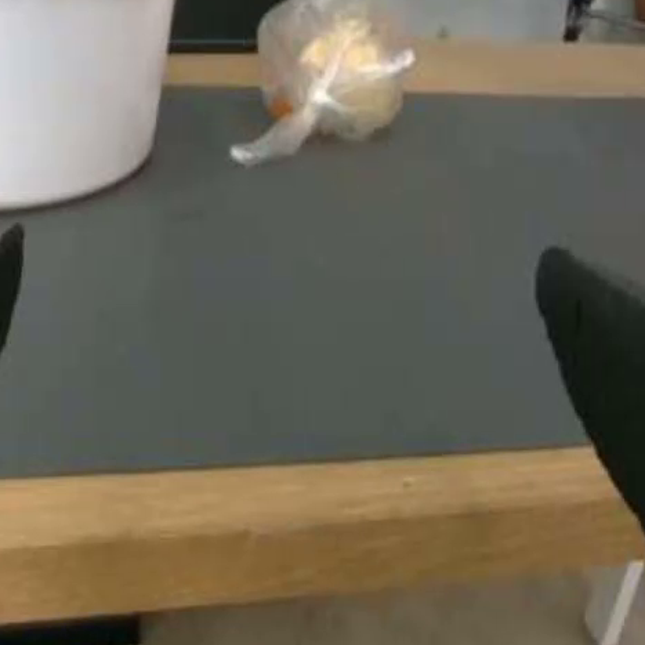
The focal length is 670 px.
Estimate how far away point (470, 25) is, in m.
3.154
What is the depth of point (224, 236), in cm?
33.0
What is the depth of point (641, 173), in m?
0.438
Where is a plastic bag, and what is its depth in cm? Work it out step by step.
Pixel: (334, 57)
Opposite edges: (262, 72), (400, 104)
Size in the image = √((400 - 262)² + (104 - 72)²) = 142 px
Actual size ≈ 9.5 cm
Distance = focal length · actual size / size in the image = 670 · 9.5 / 142 = 44.8 cm
